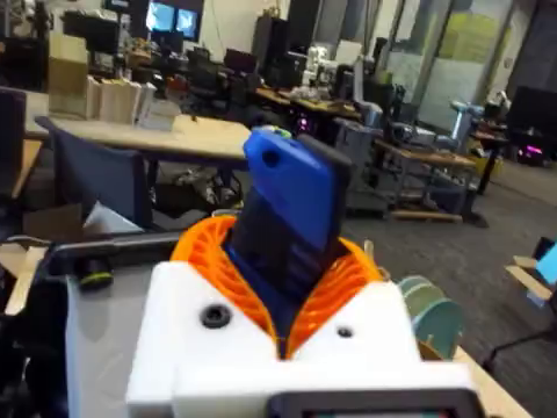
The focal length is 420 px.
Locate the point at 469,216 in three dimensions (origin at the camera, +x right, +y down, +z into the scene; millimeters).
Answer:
(2054, 81, 4582)

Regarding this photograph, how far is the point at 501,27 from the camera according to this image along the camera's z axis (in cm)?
530.5

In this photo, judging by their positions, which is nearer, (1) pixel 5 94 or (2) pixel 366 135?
(1) pixel 5 94

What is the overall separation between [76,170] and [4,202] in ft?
1.038

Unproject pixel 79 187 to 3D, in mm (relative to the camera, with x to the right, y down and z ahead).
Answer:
(-667, -72, 1421)

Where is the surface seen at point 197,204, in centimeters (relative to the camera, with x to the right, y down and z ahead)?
(-40.2, -2.1, 212.0)

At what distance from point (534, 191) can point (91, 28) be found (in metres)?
5.452

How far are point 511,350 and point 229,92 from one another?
3251 mm

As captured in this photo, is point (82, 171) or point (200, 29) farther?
point (200, 29)

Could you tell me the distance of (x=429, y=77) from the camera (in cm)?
579.9

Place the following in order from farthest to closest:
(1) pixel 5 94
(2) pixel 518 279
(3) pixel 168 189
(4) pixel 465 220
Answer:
(4) pixel 465 220
(2) pixel 518 279
(3) pixel 168 189
(1) pixel 5 94

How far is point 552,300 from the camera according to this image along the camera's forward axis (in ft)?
6.553

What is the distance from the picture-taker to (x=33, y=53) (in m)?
3.749

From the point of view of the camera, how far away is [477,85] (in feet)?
18.236

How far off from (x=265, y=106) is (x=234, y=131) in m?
1.998

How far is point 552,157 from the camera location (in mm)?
5716

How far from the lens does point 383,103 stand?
396.5 cm

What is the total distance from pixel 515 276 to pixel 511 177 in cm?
321.5

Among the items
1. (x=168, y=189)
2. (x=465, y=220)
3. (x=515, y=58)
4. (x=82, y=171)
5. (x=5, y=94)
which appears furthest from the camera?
(x=515, y=58)

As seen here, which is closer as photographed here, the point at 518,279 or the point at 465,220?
the point at 518,279

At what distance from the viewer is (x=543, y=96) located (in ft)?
18.261

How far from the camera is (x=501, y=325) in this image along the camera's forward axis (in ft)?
8.684

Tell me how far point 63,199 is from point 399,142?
300.2 centimetres
